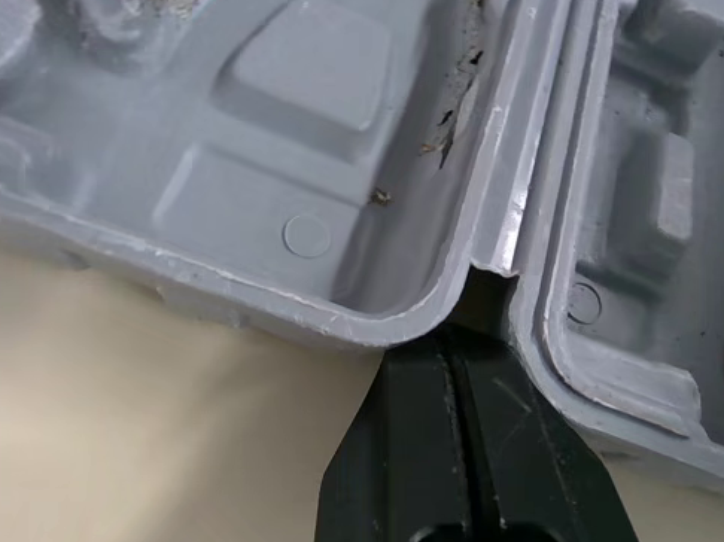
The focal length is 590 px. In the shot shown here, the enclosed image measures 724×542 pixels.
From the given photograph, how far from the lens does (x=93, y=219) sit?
0.244 feet

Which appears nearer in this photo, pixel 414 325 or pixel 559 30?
pixel 414 325

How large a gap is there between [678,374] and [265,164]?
71 millimetres

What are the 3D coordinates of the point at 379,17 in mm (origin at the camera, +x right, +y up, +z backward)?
(4, 48, -111)

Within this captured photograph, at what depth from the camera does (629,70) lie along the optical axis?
0.121 meters

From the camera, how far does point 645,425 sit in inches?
3.06

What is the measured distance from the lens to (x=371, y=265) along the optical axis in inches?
3.66

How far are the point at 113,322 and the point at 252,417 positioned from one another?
2.5 cm

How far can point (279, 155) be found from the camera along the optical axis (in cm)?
9.7

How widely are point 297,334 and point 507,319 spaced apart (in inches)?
1.15

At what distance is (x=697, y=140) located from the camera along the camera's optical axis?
0.398 feet

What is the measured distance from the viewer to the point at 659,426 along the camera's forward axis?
7.8 cm

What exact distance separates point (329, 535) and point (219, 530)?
0.108 feet

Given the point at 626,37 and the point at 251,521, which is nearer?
the point at 251,521

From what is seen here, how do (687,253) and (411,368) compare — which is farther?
(687,253)

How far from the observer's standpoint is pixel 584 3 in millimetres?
108

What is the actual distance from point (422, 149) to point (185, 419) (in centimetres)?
5.8

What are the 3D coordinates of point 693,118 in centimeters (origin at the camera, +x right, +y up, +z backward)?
(7.1, 3.3, -12.3)

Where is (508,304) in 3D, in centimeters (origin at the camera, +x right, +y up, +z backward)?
(2.1, -0.5, -8.1)

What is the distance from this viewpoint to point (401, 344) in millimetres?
82
